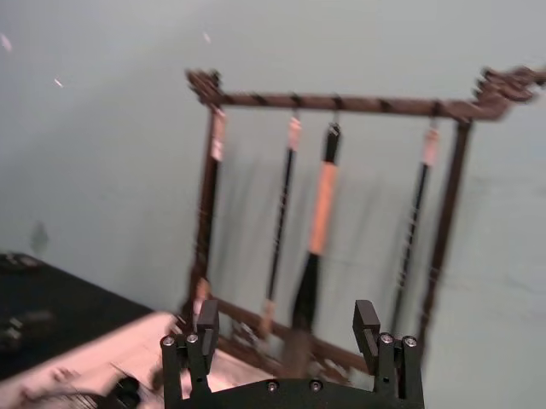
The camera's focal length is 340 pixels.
What's the depth of the surface at (362, 71) in this frame?
About 41.7 cm
Which is nearest the camera out of the surface at (138, 274) and the surface at (28, 20)?
The surface at (138, 274)
Now determine: the surface at (542, 337) or the surface at (198, 55), which is farther from the camera?
The surface at (198, 55)
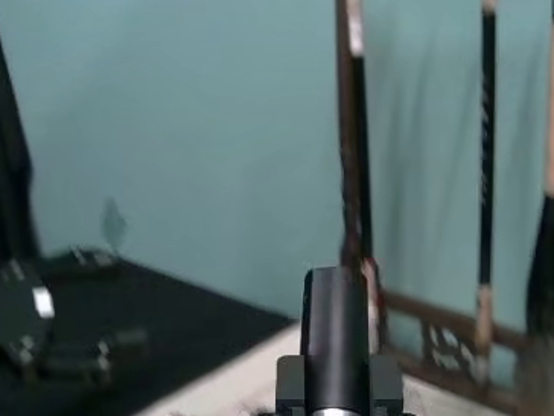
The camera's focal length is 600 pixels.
What's the depth of the surface at (0, 51) in this frame?
About 92.7 cm
Which is nearest the camera out of the surface at (469, 128) and the surface at (315, 60)?
The surface at (469, 128)
Now determine: the surface at (541, 259) or the surface at (32, 16), which is farther from the camera?
The surface at (32, 16)
